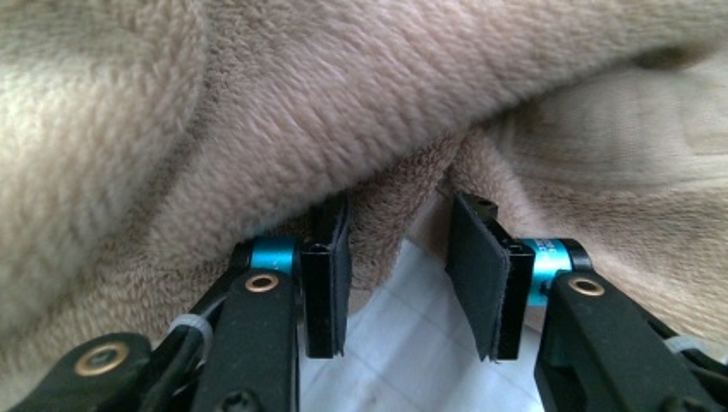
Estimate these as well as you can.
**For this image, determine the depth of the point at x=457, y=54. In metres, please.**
It's roughly 0.08 m from the lens.

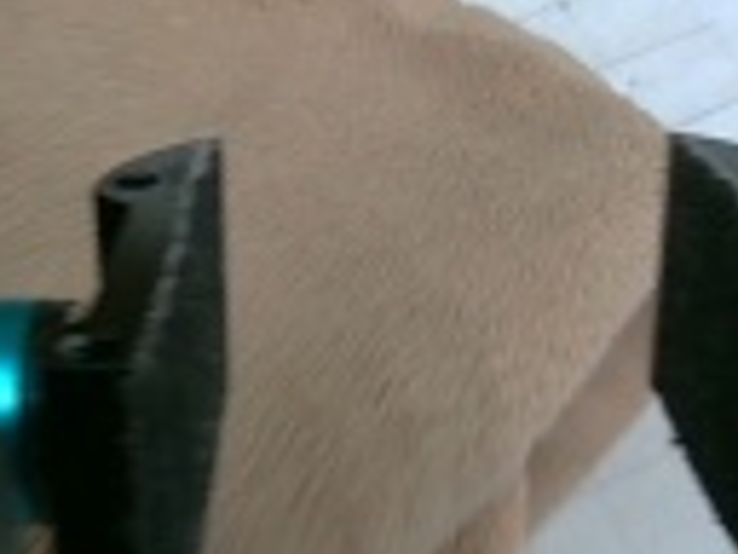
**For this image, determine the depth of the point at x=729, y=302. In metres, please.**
It's roughly 0.10 m from the lens.

